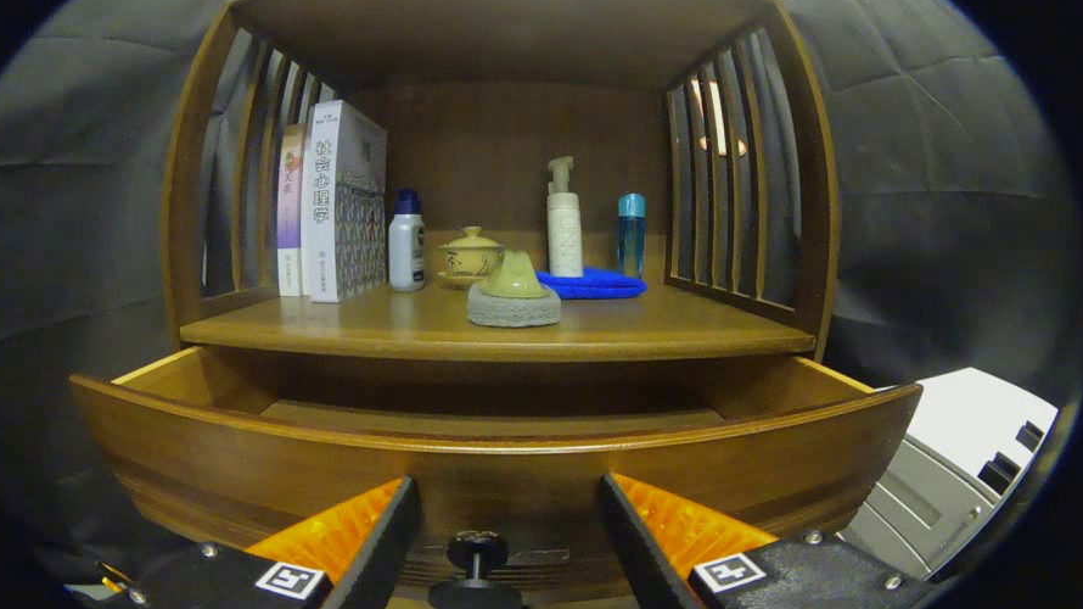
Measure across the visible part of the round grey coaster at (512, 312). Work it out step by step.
Actual size ≈ 7.3 cm
Edges: (467, 303), (558, 310)
Size in pixels = √((558 - 467)² + (310 - 303)²) = 91 px
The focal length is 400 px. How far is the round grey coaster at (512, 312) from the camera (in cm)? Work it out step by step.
Distance = focal length · actual size / size in pixels = 400 · 7.3 / 91 = 32.1 cm
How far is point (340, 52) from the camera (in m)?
0.380
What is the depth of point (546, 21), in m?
0.331
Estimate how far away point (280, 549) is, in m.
0.081
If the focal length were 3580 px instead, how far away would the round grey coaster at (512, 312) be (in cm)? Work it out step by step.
Distance = focal length · actual size / size in pixels = 3580 · 7.3 / 91 = 287.2 cm
